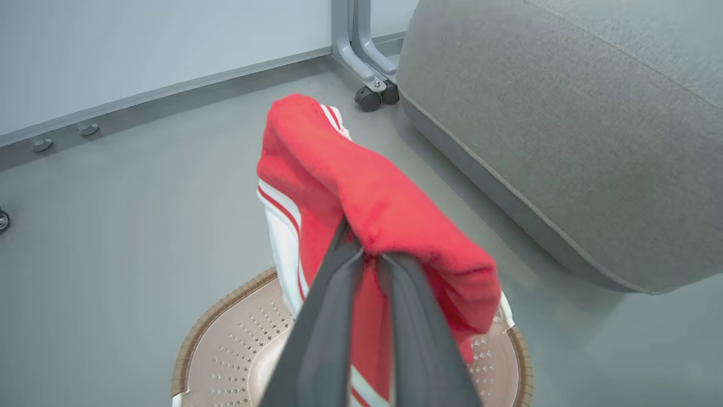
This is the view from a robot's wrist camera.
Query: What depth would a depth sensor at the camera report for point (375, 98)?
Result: 0.658 m
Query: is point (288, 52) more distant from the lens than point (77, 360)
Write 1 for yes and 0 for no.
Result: 1
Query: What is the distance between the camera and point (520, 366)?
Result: 0.252 m
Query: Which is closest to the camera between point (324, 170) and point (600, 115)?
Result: point (324, 170)
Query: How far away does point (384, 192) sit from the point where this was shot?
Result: 0.087 m
